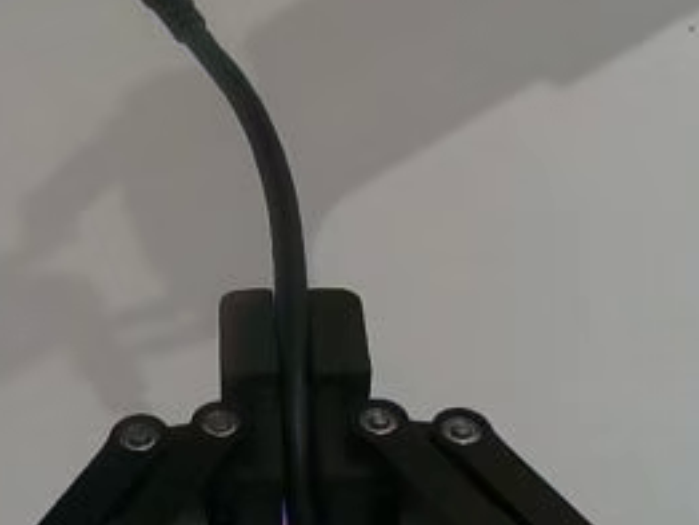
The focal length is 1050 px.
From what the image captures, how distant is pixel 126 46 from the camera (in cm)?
39.6

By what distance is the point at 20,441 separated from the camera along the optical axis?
34.0cm

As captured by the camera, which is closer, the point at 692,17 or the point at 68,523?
the point at 68,523

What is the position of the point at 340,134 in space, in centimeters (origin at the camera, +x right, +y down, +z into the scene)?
(-0.4, -4.1, 33.5)

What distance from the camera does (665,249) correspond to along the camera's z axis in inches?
11.33

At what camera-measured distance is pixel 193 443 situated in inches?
6.02

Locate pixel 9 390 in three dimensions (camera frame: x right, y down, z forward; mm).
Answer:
(-116, 44, 349)

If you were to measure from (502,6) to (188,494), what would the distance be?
0.763ft

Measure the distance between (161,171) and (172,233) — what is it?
0.085ft

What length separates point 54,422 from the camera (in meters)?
0.339

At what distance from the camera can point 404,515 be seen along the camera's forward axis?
15.0cm

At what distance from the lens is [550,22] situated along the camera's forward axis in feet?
1.078

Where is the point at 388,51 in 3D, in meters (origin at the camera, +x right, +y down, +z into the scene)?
(0.012, -0.068, 0.343)

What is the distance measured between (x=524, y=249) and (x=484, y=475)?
0.159m

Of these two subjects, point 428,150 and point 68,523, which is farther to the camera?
point 428,150

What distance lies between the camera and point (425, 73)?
0.335 m

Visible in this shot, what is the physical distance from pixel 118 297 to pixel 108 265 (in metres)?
0.013

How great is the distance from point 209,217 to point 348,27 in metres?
0.078

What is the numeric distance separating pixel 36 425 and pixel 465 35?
0.188 meters

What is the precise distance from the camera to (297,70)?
1.148 feet
